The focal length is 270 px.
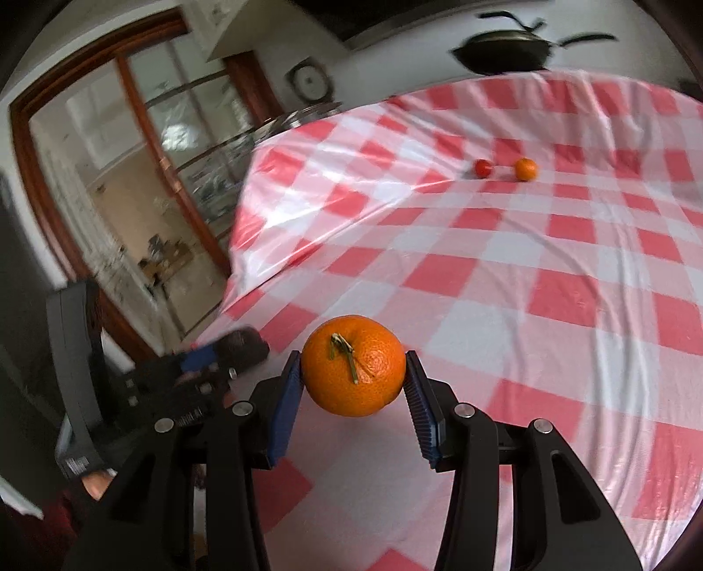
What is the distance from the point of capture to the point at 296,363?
0.108 metres

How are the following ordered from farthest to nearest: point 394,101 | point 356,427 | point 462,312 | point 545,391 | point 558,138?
point 394,101 > point 558,138 > point 462,312 > point 356,427 > point 545,391

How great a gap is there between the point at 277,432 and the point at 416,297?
0.174 meters

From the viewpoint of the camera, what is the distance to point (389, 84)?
906 mm

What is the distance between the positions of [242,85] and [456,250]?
1788mm

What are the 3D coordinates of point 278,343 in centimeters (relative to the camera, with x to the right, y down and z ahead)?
(-7.0, 4.9, 24.5)

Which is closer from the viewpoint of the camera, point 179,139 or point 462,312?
point 462,312

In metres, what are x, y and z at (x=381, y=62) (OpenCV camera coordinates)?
(0.122, -0.984, 0.847)

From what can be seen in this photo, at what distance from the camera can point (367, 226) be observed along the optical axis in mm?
380

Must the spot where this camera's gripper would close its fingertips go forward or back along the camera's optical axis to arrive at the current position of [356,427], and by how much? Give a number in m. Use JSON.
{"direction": "forward", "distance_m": 0.022}

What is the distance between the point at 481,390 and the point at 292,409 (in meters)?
0.108

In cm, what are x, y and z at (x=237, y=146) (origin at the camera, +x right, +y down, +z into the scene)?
(-72.8, -91.3, 141.7)

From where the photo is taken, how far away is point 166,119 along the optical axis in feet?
3.531

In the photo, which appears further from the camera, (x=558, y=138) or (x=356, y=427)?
(x=558, y=138)

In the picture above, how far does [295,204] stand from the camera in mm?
367

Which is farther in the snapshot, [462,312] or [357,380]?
[462,312]

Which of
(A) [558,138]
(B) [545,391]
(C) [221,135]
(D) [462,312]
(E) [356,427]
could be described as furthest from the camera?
(C) [221,135]

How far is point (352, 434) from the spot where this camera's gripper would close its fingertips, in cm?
5.3

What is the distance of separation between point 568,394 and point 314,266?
301 millimetres

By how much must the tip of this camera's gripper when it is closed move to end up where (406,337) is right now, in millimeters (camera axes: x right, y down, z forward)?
(38, -3, 64)

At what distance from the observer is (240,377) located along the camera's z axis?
225mm

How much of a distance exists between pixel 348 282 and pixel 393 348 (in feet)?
0.595

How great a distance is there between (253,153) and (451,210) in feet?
0.947

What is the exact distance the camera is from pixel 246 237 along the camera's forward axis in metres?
0.344

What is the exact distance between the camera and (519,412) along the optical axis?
0.379 ft

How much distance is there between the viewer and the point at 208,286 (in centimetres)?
247.5

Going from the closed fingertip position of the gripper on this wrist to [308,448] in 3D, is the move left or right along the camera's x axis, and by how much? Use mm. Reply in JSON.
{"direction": "left", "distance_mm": 29}
